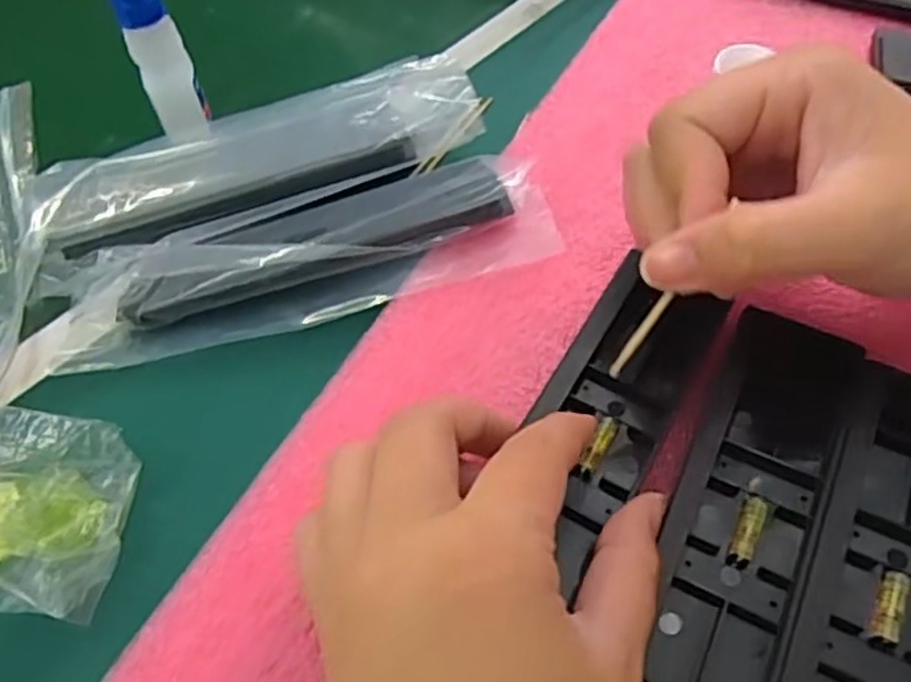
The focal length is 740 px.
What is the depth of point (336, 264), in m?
0.286
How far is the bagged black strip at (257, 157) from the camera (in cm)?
32.1
